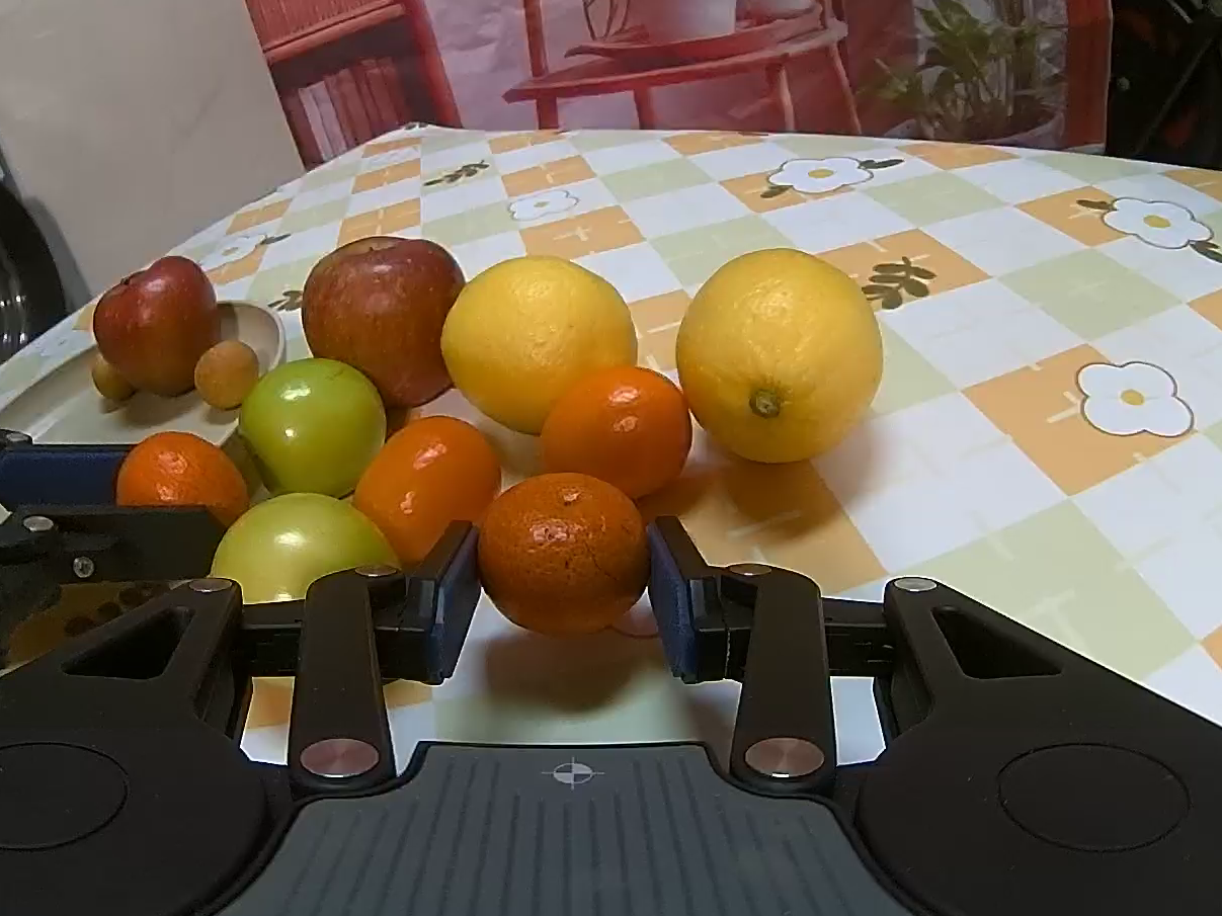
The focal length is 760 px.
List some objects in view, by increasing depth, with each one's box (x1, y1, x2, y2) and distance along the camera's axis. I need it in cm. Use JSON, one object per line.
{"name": "green fruit", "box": [211, 493, 399, 603], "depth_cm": 15.4}
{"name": "yellow lemon", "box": [676, 249, 883, 463], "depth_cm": 17.4}
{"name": "green fruit", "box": [239, 358, 386, 497], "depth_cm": 21.8}
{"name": "yellow lemon", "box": [441, 256, 637, 434], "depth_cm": 22.1}
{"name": "red apple", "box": [302, 238, 465, 408], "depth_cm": 24.7}
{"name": "small brown fruit", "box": [194, 339, 260, 410], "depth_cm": 29.0}
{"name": "red apple", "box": [93, 256, 220, 397], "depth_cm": 29.2}
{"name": "small brown fruit", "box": [91, 353, 137, 404], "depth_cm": 32.4}

